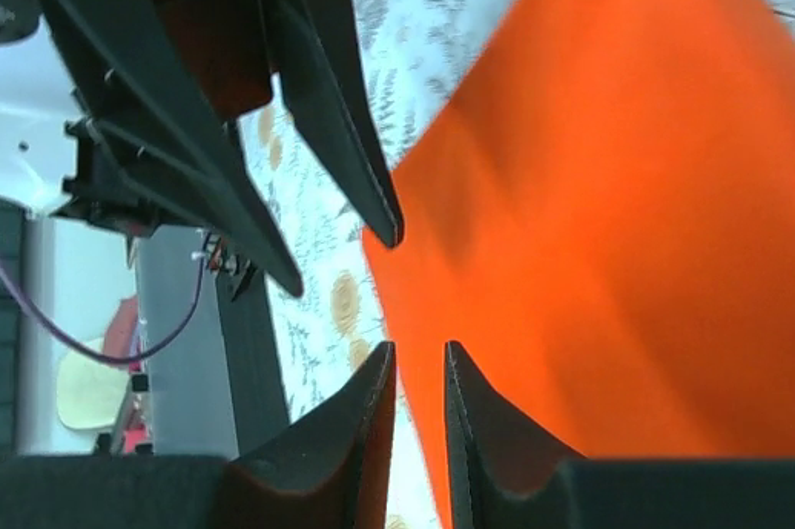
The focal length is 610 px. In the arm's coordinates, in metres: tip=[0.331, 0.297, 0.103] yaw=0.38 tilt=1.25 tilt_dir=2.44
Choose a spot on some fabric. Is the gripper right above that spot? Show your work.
Fabric: at (660, 236)
Where the gripper would land: (593, 352)
Offset right in the image ≈ 0.026 m
Offset up in the image ≈ 0.032 m
Image right, in the arm's axes = (cos(yaw), sin(yaw)) = (cos(0.38), sin(0.38)) = (0.929, 0.371)
Image up, in the arm's axes = (-sin(yaw), cos(yaw)) = (-0.371, 0.929)
Move = offset right · image right + offset up · image up = 0.026 · (0.929, 0.371) + 0.032 · (-0.371, 0.929) = (0.012, 0.039) m
New position = tip + move = (0.331, 0.297) + (0.012, 0.039) = (0.343, 0.336) m
Distance to move = √(0.012² + 0.039²) = 0.041 m
Lined up (within 0.02 m)? 0.041 ≥ 0.02, so no
